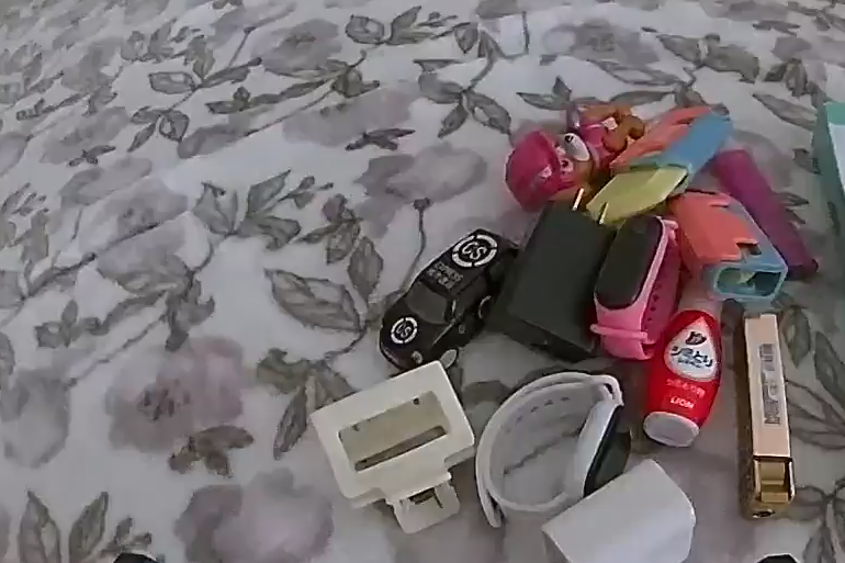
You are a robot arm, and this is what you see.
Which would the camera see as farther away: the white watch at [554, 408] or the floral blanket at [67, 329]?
The floral blanket
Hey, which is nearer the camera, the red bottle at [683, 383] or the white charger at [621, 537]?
The white charger
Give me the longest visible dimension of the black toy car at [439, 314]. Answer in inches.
About 2.7 in
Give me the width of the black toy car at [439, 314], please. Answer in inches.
About 1.3 in
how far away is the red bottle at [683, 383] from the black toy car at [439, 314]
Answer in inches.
About 3.9 in
